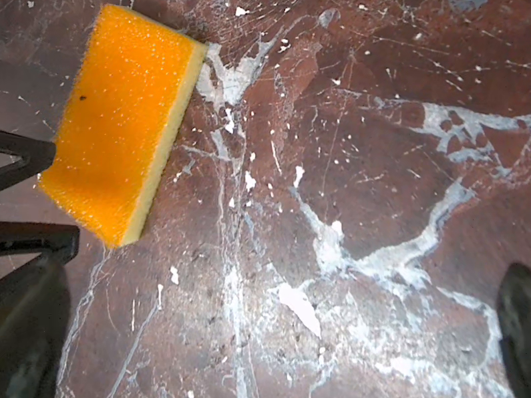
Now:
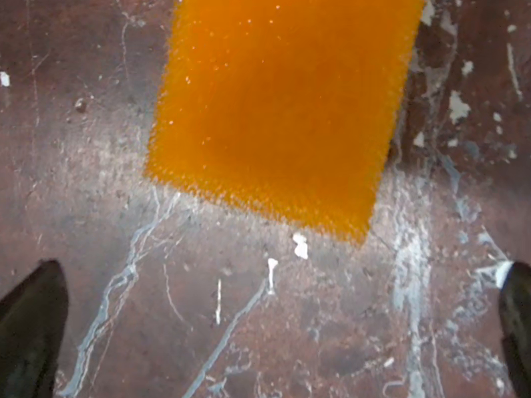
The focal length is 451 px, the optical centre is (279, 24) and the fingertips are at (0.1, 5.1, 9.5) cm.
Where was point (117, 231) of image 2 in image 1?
[85, 268]
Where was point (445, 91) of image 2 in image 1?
[242, 171]
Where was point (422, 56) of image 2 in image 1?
[229, 151]
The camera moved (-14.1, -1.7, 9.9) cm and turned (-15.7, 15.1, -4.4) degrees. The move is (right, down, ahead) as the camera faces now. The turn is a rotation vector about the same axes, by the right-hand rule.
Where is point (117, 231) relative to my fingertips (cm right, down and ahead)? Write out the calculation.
Match in image 1: (85, 268)
Lens distortion: small
Without the rotation = (85, 268) rotated by (15.7, -15.1, 4.4) degrees = (-62, 131)
Parallax in x = -62 - 117 = -179 px
Pixels from centre = -62 - 279 = -341 px
Depth = (focal length * move right - pixels from centre * move ahead) / parallax = (451 * (-14.1) - (-341) * 9.9) / (-179) = (-6359.1 - (-3375.9)) / (-179) = -2983.2 / (-179) = 16.7 cm
Right of the camera ~ -6.0 cm
Down from the camera ~ 7.1 cm
Offset = (right, down, depth) - fingertips = (-6.0, 7.1, 16.7) - (0.1, 5.1, 9.5) = (-6.1, 2.0, 7.2) cm
Between the fingers? no
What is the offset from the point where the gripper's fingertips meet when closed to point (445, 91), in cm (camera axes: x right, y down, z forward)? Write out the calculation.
Match in image 1: (242, 171)
Lens distortion: small
Without the rotation = (242, 171) rotated by (15.7, -15.1, 4.4) degrees = (114, 39)
Parallax in x = 114 - 445 = -331 px
Pixels from centre = 114 - 279 = -165 px
Depth = (focal length * move right - pixels from centre * move ahead) / parallax = (451 * (-14.1) - (-165) * 9.9) / (-331) = (-6359.1 - (-1633.5)) / (-331) = -4725.6 / (-331) = 14.3 cm
Right of the camera = (x - centre x) * depth / focal length = (445 - 279) * 14.3 / 451 = 5.3 cm
Down from the camera = (y - centre y) * depth / focal length = (91 - 24) * 14.3 / 451 = 2.1 cm
Offset = (right, down, depth) - fingertips = (5.3, 2.1, 14.3) - (0.1, 5.1, 9.5) = (5.2, -3.0, 4.8) cm
Between the fingers? no
